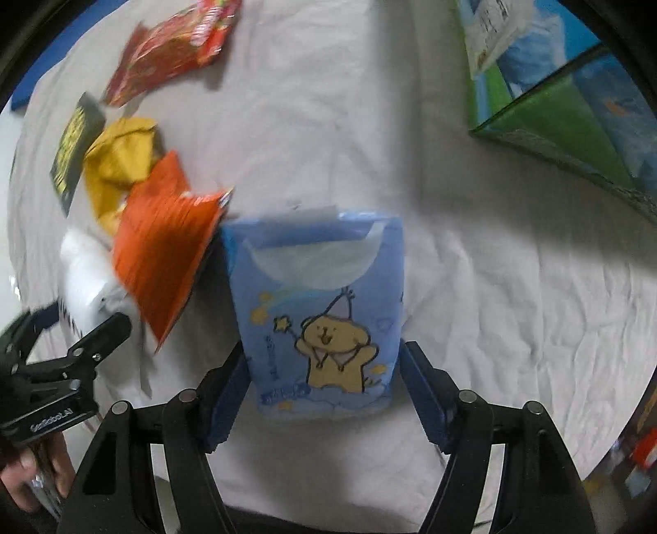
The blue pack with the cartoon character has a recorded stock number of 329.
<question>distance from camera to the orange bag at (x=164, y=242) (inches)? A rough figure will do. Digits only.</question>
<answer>4</answer>
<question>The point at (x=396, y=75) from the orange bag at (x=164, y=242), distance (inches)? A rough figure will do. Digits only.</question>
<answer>5</answer>
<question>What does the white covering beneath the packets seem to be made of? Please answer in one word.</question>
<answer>Fabric</answer>
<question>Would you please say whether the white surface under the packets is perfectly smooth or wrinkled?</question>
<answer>Slightly wrinkled</answer>
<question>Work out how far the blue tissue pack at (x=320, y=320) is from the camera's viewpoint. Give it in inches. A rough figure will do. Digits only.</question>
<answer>3</answer>
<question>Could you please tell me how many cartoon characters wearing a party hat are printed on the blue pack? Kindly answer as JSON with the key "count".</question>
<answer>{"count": 1}</answer>
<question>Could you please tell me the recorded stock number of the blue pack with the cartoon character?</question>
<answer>Stock number 329</answer>
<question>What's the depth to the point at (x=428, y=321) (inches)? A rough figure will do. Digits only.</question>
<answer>4</answer>
